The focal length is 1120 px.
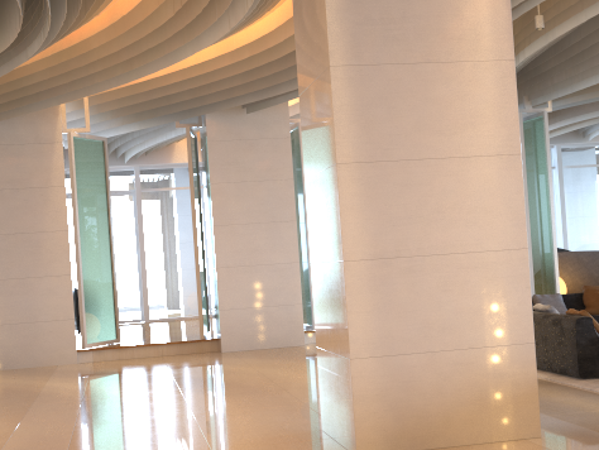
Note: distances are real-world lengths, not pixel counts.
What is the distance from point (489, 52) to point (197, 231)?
10.3 meters

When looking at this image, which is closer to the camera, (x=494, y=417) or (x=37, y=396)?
(x=494, y=417)

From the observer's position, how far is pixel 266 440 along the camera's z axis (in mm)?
8059

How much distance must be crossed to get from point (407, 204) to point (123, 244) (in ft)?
56.9

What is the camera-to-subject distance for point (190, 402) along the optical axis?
10700 millimetres

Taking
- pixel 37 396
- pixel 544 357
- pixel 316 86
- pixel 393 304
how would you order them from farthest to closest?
1. pixel 37 396
2. pixel 544 357
3. pixel 316 86
4. pixel 393 304

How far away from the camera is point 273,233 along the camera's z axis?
16.7 m

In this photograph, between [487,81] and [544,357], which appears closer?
[487,81]

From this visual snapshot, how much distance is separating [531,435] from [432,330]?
968mm

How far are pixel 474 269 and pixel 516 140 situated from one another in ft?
2.95

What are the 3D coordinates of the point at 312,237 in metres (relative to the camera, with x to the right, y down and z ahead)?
(0.10, 0.09, 8.19)

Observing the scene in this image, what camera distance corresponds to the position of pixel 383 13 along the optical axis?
7.25 meters

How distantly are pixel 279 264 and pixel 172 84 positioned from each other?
3087 mm

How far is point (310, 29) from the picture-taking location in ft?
25.5

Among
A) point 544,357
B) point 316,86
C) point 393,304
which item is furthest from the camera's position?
point 544,357

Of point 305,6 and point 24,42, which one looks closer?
point 305,6

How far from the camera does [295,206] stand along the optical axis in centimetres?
1683

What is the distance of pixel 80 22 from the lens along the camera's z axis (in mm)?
11140

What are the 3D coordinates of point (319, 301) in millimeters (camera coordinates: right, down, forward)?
(144, 554, 8105)

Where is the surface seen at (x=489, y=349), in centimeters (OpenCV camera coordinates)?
(125, 81, 727)

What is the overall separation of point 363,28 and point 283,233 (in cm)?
968

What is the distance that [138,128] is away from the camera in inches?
702

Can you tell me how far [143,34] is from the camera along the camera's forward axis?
39.3 feet
